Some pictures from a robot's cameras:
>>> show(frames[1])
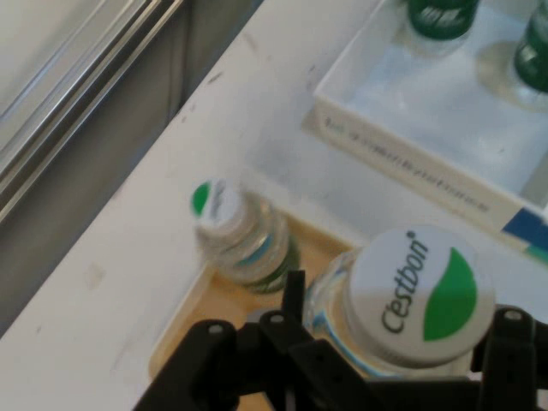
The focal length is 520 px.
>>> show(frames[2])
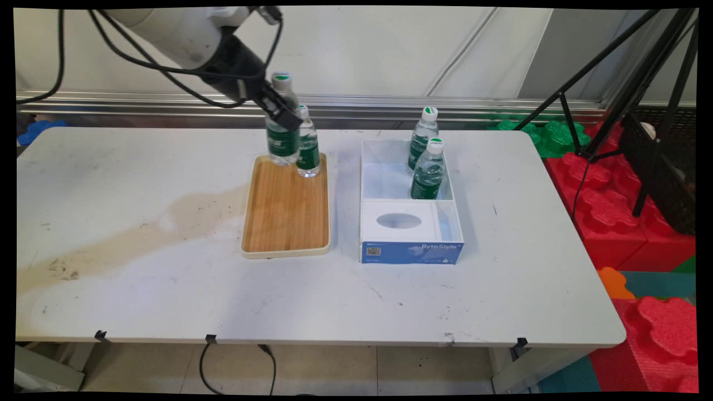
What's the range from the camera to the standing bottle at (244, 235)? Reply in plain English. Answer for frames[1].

Looking through the camera, the standing bottle at (244, 235) is about 30.6 cm away.

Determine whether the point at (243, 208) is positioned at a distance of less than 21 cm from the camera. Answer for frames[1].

No.

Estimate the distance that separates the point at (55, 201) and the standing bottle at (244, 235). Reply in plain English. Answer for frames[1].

The 3D distance between the point at (55, 201) and the standing bottle at (244, 235) comes to 54.8 cm.

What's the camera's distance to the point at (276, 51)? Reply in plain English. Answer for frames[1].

The point at (276, 51) is at a depth of 53.3 cm.

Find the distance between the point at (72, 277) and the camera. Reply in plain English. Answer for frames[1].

Measured from the camera, the point at (72, 277) is 49.7 cm away.

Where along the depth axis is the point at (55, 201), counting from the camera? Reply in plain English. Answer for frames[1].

The photo places the point at (55, 201) at a depth of 76.3 cm.

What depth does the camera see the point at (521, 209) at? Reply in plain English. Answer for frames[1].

From the lens, the point at (521, 209) is about 37.0 cm away.

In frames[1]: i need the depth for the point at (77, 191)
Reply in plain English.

Measured from the camera, the point at (77, 191) is 80.0 cm away.

